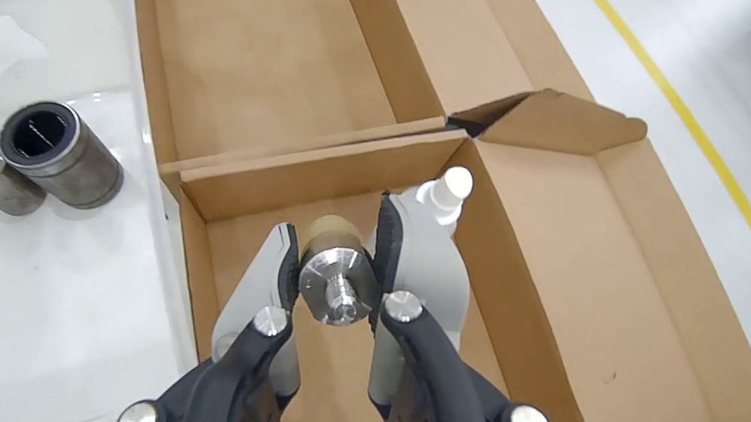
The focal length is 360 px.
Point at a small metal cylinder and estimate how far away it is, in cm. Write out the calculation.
Pixel: (44, 139)
Edge pixels: (34, 180), (91, 131)
Size in the image = sqrt((91 - 34)**2 + (180 - 131)**2) = 75 px
Actual size ~ 4.7 cm
Depth = focal length * actual size / size in the image = 360 * 4.7 / 75 = 22.6 cm
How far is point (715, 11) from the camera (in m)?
1.785
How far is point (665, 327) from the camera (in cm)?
32.6
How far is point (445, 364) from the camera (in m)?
0.075
